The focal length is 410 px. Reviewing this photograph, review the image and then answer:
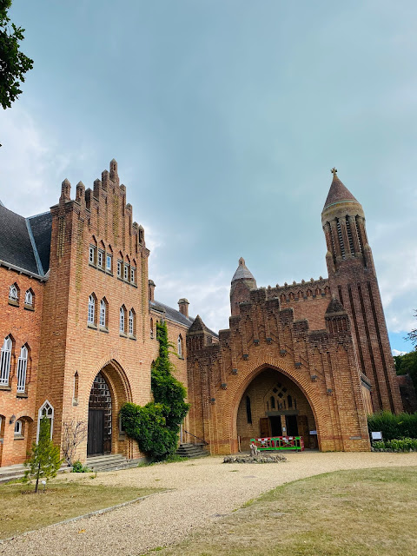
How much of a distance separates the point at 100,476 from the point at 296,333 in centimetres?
1547

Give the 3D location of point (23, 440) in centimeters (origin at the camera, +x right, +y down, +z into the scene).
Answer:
(-758, 669, 1700)

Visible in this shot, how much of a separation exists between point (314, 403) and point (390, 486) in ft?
51.1

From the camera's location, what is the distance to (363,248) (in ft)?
152

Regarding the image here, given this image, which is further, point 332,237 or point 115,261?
point 332,237

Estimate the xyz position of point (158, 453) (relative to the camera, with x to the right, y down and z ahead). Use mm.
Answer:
(-2677, 9381, 22188)

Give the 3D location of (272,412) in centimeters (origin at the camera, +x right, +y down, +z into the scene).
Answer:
(446, 937, 2889)

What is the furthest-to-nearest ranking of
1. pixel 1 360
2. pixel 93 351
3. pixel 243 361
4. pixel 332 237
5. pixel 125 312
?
pixel 332 237 > pixel 243 361 > pixel 125 312 > pixel 93 351 > pixel 1 360

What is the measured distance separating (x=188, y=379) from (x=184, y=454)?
5358 millimetres

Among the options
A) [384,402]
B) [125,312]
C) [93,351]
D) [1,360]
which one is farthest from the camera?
[384,402]

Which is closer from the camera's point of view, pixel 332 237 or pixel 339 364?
pixel 339 364

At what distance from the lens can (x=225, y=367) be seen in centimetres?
2820

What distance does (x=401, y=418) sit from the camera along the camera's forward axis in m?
23.9

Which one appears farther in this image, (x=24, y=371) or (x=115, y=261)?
(x=115, y=261)

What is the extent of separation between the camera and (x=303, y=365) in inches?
1028

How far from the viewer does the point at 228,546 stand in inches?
218

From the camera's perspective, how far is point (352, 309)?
43906 mm

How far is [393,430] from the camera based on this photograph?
23.7 meters

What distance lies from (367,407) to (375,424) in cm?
865

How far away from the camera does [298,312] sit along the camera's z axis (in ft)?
150

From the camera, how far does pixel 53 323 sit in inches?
733

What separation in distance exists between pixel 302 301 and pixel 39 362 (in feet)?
109

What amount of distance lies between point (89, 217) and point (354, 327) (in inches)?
1262
